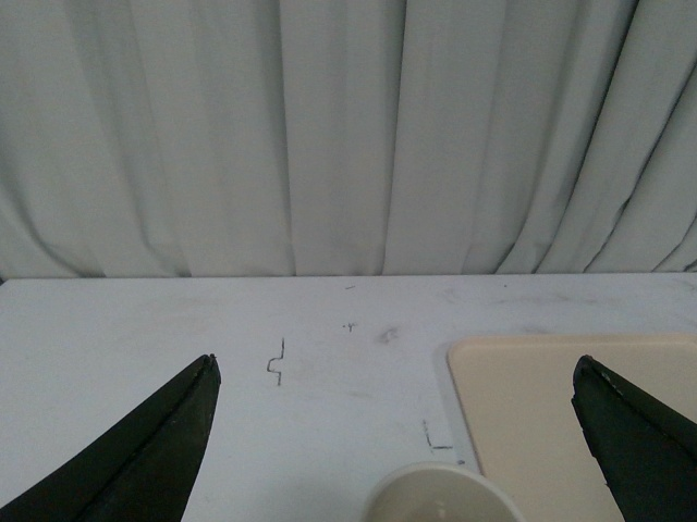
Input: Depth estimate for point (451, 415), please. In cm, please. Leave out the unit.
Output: 40.5
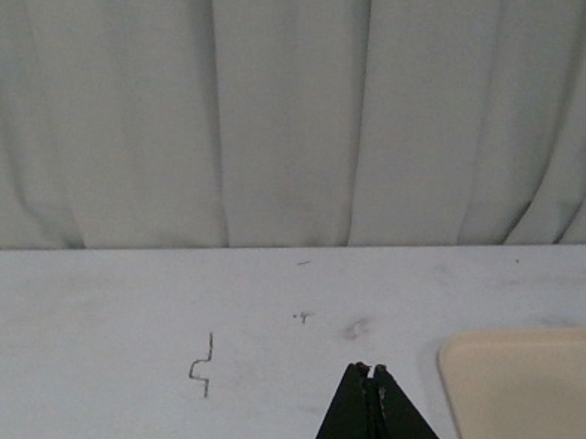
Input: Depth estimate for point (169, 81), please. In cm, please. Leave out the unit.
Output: 49.4
